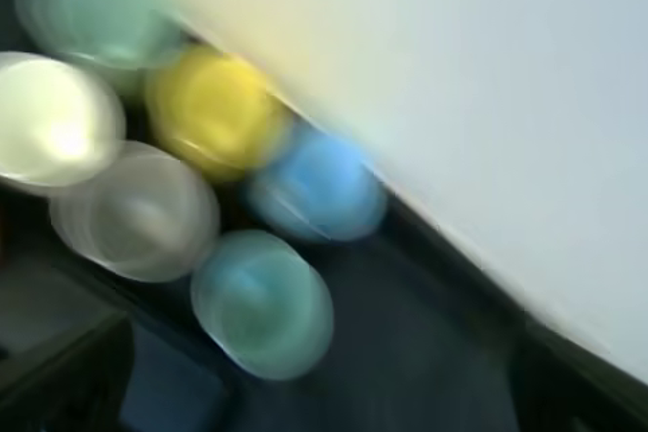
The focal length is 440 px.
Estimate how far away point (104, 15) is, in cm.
28.5
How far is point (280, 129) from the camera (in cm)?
31.4
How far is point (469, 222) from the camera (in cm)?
34.6
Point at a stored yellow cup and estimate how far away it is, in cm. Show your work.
Location: (218, 113)
Endpoints: (178, 63), (253, 168)
Size in the image = sqrt((253 - 178)**2 + (168 - 63)**2) = 129 px
Physical size ~ 8.6 cm
Depth = focal length * physical size / size in the image = 440 * 8.6 / 129 = 29.3 cm
